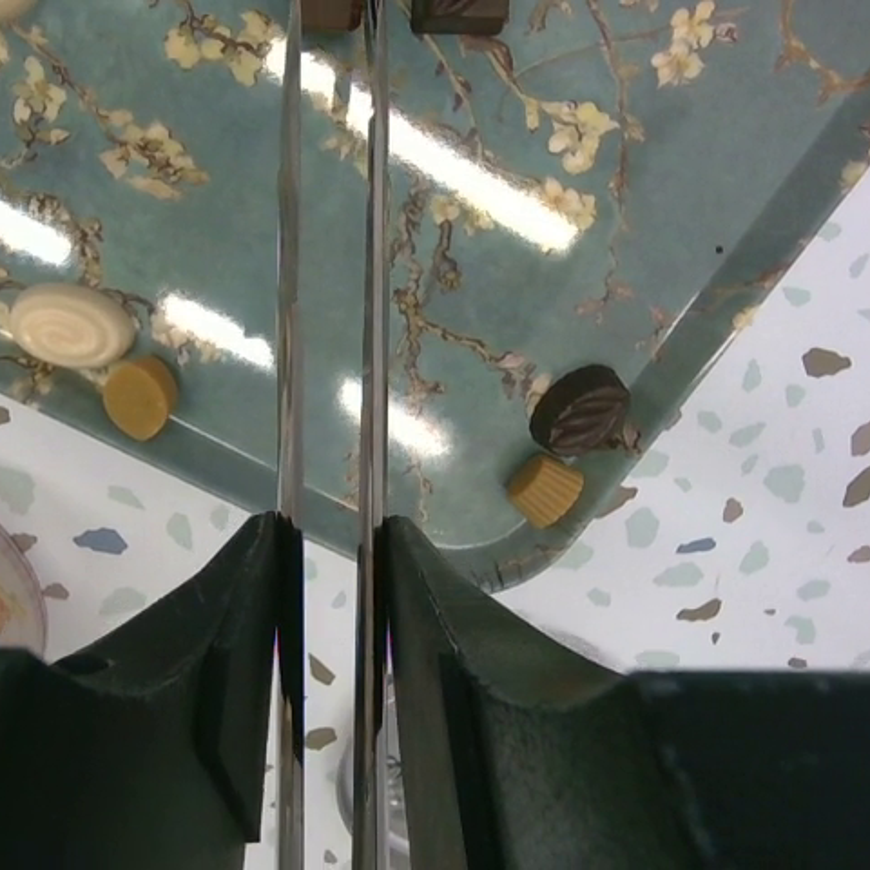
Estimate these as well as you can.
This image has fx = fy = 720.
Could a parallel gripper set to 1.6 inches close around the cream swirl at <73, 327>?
yes
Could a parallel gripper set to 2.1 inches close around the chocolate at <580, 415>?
yes
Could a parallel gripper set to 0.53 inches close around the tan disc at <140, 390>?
no
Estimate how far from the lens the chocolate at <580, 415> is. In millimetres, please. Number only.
244
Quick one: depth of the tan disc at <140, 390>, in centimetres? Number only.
22.8
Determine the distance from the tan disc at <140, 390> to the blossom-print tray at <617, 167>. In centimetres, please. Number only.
16.8
